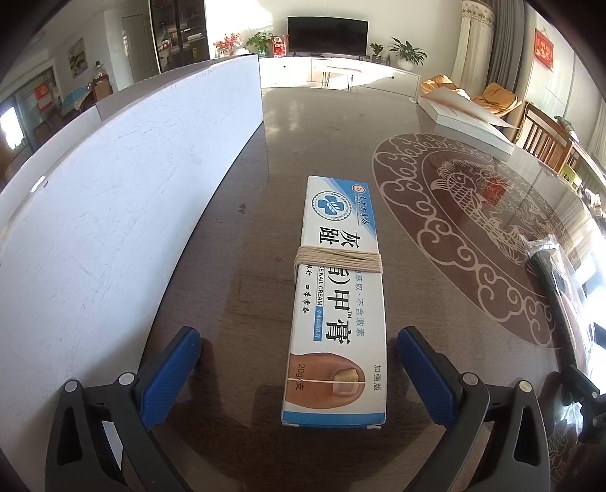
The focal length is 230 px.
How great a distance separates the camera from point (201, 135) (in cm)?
14.4

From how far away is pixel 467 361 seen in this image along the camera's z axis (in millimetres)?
106

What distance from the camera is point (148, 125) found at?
8.8 cm

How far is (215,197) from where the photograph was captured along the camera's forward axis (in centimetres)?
18.8

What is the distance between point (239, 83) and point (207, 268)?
18.6 centimetres

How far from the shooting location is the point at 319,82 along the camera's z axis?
2.004 metres

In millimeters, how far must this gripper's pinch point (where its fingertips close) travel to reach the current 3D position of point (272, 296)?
21

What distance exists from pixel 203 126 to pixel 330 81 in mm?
2643

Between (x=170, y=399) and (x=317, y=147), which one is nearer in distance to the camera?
(x=170, y=399)

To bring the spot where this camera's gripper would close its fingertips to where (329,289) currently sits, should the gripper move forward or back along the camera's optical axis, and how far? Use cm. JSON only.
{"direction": "back", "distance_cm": 3.3}

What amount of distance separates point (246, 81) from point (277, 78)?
2651mm

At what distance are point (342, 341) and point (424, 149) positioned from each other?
28.8 centimetres

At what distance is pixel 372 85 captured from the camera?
6.354 ft

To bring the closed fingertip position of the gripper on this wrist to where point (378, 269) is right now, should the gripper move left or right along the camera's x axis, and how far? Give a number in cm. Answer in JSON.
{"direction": "right", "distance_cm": 3.8}

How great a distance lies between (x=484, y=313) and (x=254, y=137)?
0.297 metres

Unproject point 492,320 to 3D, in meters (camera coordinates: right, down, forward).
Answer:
(0.140, 0.041, 0.119)

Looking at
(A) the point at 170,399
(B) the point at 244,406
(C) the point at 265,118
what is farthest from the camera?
(C) the point at 265,118

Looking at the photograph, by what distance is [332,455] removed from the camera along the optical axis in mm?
83

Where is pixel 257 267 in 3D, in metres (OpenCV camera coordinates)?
(-0.025, 0.003, 0.147)

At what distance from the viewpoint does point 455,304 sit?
5.07 inches

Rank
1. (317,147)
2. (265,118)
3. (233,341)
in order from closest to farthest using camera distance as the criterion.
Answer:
(233,341) → (317,147) → (265,118)

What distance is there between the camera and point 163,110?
0.310 ft

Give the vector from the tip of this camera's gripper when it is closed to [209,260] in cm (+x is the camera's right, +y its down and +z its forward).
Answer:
(-5.9, -3.6, 1.9)

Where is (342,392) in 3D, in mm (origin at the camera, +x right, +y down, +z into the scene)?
(16, 46, 72)

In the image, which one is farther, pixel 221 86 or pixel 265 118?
pixel 265 118

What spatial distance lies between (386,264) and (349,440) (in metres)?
0.109
